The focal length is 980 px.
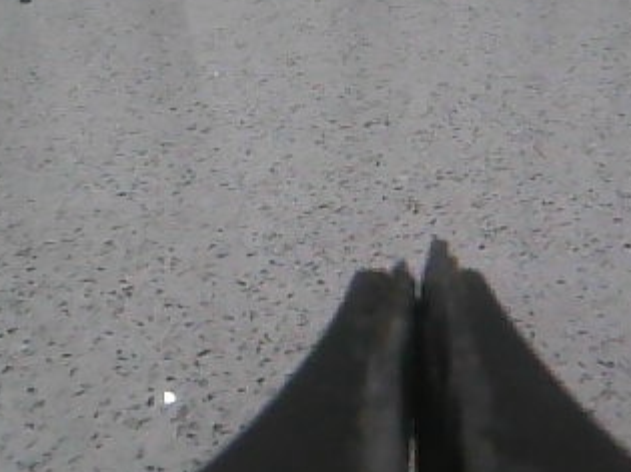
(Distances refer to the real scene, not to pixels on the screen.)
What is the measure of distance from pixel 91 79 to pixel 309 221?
0.538 feet

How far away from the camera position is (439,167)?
0.326 meters

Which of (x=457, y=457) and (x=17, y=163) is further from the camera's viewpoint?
(x=17, y=163)

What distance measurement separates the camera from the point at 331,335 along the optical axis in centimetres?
10.0

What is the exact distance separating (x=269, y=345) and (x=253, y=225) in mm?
61

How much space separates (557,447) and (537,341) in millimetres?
171

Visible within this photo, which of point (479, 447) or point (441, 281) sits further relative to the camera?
point (441, 281)

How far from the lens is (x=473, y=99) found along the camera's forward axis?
1.220 ft

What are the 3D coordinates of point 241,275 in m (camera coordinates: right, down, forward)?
(-0.020, 0.011, 0.282)

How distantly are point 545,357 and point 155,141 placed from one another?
0.183 meters

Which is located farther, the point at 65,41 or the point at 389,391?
the point at 65,41

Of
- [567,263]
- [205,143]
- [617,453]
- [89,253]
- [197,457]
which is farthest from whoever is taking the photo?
[205,143]

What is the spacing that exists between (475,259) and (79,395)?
10.9 cm

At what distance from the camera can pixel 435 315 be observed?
107 millimetres

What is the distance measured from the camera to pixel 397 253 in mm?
283

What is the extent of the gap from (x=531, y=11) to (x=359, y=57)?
97 mm

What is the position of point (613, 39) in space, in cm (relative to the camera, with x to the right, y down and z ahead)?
(13.0, -8.5, 41.3)

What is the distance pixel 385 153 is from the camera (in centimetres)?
33.9

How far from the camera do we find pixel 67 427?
0.777 ft

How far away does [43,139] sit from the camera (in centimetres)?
37.6

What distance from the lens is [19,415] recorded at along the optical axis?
24.2 centimetres

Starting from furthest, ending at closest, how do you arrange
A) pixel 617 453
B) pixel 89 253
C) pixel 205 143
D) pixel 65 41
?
1. pixel 65 41
2. pixel 205 143
3. pixel 89 253
4. pixel 617 453

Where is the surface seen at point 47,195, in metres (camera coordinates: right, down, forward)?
(-0.088, -0.014, 0.337)
